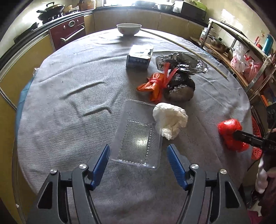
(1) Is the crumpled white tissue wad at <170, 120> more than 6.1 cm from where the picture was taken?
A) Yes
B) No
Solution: A
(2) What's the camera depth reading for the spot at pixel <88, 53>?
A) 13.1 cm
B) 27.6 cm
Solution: B
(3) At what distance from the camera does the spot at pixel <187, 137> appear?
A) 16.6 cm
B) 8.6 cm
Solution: A
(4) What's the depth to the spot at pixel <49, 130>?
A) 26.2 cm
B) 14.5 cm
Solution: B
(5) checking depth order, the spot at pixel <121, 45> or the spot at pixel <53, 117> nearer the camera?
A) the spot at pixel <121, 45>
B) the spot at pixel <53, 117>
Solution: B
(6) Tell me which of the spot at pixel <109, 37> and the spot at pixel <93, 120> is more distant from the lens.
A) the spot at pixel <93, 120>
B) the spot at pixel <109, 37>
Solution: B
